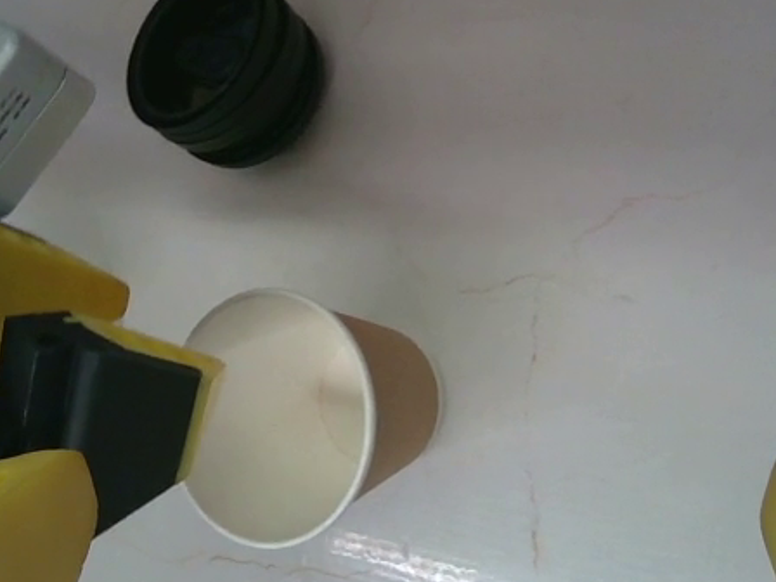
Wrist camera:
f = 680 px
### How much further along its pointing direction must the tool tip go to reach the level of the cup seen at (x=324, y=407)?
About 18.7 centimeters along the axis.

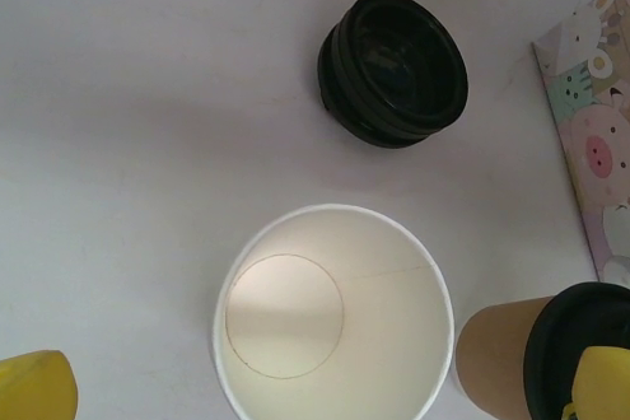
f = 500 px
### How much further along its pointing direction must the tool tip go to reach the level of the cup seen at (x=332, y=326)?
About 13.5 centimeters along the axis.

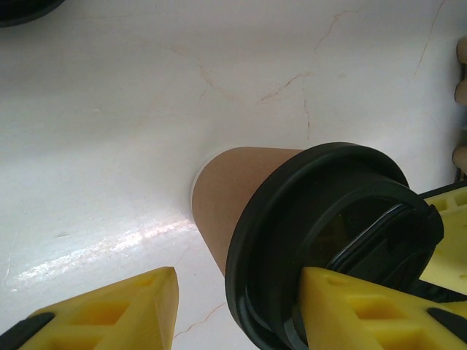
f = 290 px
### How much further along its pointing direction must the tool tip go to reach the level of the black lid seen at (x=343, y=195)?
About 0.6 centimeters along the axis.

